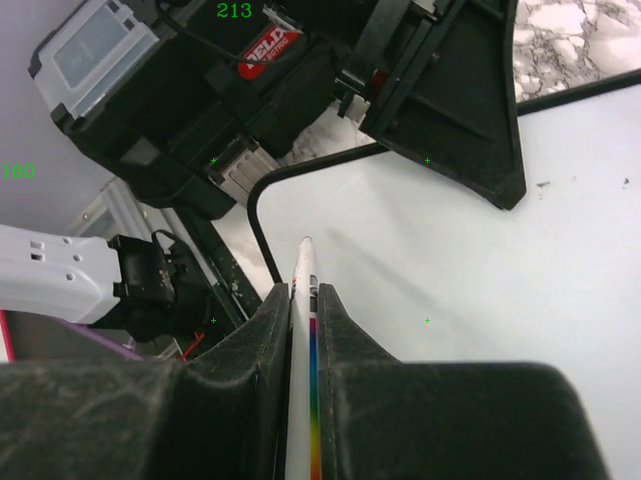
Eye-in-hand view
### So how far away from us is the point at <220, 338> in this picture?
17.8 in

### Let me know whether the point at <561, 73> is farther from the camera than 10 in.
yes

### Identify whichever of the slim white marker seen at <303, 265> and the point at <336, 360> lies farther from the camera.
the slim white marker seen at <303, 265>

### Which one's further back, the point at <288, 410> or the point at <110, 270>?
the point at <110, 270>

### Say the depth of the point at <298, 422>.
3.6 in

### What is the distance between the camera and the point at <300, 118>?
17.8 in

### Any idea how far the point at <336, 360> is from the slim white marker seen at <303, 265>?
3.0 in

